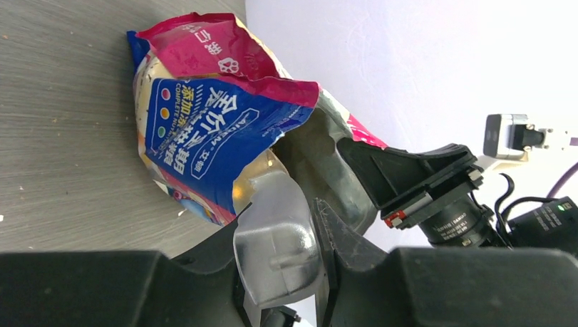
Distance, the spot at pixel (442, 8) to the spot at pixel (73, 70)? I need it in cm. Close to 68.4 cm.
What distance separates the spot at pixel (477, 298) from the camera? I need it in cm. Approximately 3.1 cm.
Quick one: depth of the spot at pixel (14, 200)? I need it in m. That's 0.282 m.
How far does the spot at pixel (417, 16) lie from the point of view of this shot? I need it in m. Approximately 0.667 m.
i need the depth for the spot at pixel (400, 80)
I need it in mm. It's about 685 mm away.
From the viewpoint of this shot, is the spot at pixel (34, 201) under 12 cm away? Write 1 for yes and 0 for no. 0
